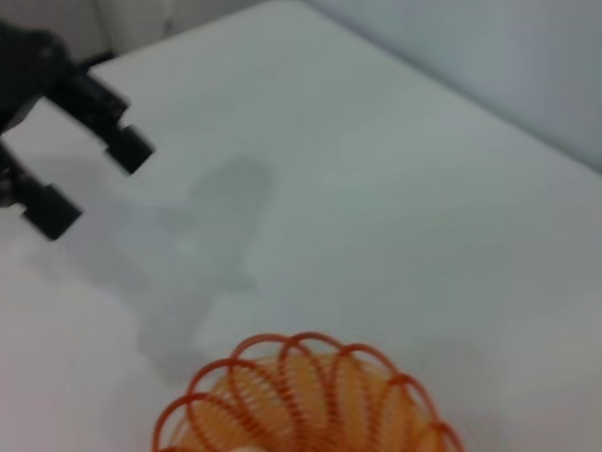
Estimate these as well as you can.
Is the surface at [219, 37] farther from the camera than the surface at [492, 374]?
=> yes
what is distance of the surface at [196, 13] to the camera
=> 1469 mm
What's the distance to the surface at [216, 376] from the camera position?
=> 456 mm
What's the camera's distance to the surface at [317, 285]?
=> 504 mm
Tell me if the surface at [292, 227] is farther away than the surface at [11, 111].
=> yes
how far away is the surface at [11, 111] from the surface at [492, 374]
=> 277 mm
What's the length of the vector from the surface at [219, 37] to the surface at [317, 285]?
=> 378 mm
